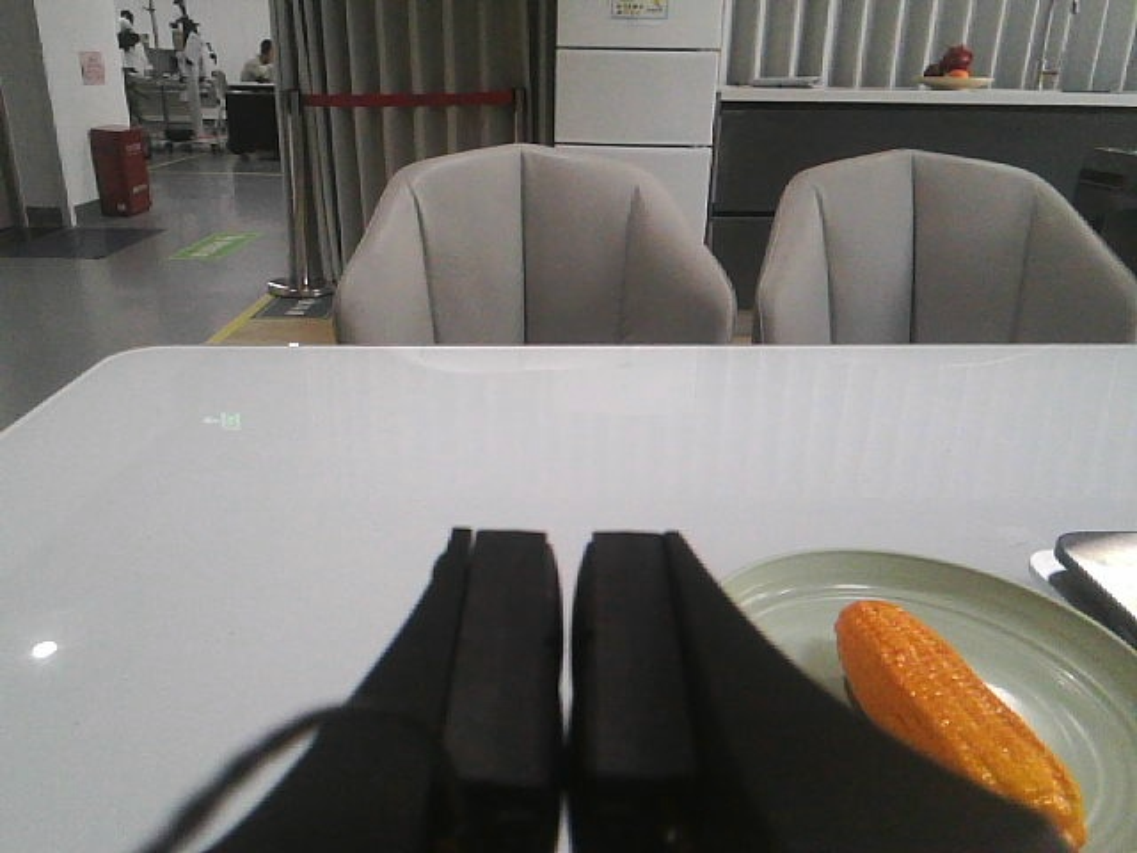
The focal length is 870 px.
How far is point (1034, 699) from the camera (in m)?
0.38
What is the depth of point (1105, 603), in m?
0.41
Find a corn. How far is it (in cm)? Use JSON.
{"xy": [954, 713], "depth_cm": 32.3}
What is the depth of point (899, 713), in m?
0.34
